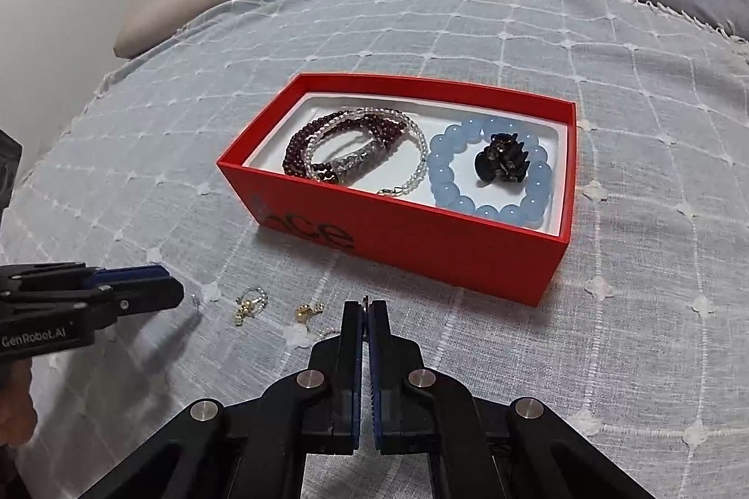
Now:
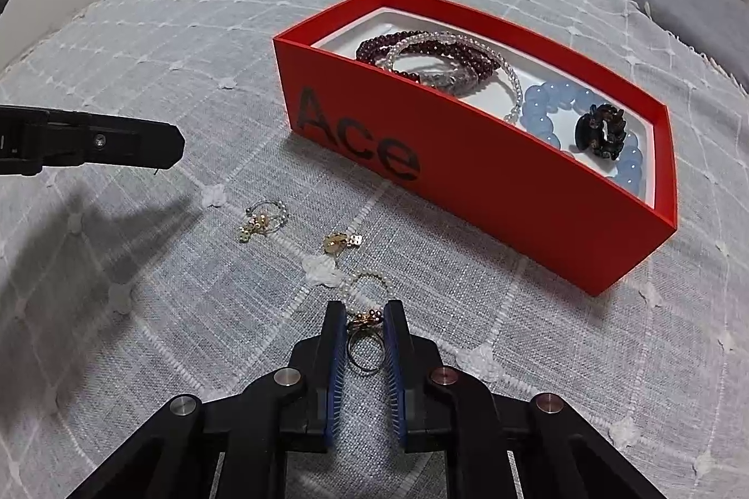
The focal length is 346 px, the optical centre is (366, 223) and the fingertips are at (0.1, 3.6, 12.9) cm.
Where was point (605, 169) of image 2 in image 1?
[514, 193]
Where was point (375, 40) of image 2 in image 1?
[302, 131]
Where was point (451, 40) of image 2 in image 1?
[362, 114]
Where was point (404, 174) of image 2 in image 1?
[345, 244]
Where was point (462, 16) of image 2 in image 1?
[369, 86]
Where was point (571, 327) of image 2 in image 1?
[512, 340]
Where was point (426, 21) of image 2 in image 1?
[343, 97]
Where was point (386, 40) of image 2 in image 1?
[311, 129]
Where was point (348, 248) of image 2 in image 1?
[314, 314]
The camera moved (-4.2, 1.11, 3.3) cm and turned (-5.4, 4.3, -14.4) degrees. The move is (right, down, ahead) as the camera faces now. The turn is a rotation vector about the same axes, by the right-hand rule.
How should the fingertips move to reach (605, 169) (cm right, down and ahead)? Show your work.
In image 1: (514, 193)
Lens distortion: too large to triangulate
Depth by eye ≈ 11.6 cm
Right of the camera ≈ 9.8 cm
Down from the camera ≈ -2.2 cm
Offset = (right, down, depth) - fingertips = (9.8, -2.2, 11.6) - (0.1, 3.6, 12.9) = (9.7, -5.8, -1.3) cm
If I closed now, would that point be between the fingertips? no
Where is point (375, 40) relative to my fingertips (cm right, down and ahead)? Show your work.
In image 1: (302, 131)
Lens distortion: large, but it mostly cancels out here
Without the rotation = (302, 131) rotated by (5.4, -4.3, 14.4) degrees = (303, 77)
Disparity in x = 303 - 375 = -72 px
Pixels from centre = 303 - 366 = -63 px
Depth = (focal length · move right - pixels from centre · move ahead) / disparity = (346 · (-4.2) - (-63) · 3.3) / (-72) = (-1453.2 - (-207.9)) / (-72) = -1245.3 / (-72) = 17.3 cm
Right of the camera ≈ 0.5 cm
Down from the camera ≈ -10.2 cm
Offset = (right, down, depth) - fingertips = (0.5, -10.2, 17.3) - (0.1, 3.6, 12.9) = (0.4, -13.8, 4.4) cm
If I closed now, would that point be between the fingertips? no
